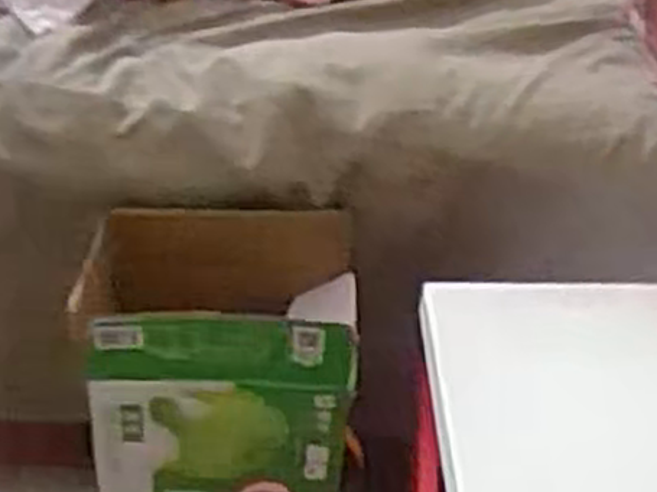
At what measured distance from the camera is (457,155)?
79.3 centimetres

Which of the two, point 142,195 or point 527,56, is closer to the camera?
point 142,195

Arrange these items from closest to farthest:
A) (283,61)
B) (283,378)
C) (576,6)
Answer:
1. (283,378)
2. (283,61)
3. (576,6)

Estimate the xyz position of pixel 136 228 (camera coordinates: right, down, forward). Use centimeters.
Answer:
(-14.1, -1.3, 78.7)

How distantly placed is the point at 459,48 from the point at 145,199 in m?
0.286

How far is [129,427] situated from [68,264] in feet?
0.433

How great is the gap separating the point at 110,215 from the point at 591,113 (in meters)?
0.363

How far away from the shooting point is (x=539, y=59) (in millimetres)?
879

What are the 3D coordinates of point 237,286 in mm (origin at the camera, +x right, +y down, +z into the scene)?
(-70, 31, 831)

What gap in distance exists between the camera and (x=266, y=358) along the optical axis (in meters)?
0.728

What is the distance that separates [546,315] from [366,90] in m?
0.314

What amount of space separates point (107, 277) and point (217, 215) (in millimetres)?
100

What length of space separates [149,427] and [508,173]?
0.320 metres

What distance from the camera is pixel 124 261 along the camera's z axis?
2.659ft

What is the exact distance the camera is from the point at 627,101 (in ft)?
2.712

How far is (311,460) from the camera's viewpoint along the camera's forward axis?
2.644 feet

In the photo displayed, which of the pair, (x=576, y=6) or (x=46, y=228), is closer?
(x=46, y=228)

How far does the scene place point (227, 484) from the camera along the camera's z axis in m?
0.829

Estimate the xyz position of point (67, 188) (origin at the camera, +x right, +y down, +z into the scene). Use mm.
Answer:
(-189, -42, 773)

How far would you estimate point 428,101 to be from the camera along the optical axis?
80.2 centimetres

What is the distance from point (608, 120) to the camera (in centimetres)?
80.2

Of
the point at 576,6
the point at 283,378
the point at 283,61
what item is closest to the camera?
the point at 283,378

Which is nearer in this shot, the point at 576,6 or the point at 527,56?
the point at 527,56
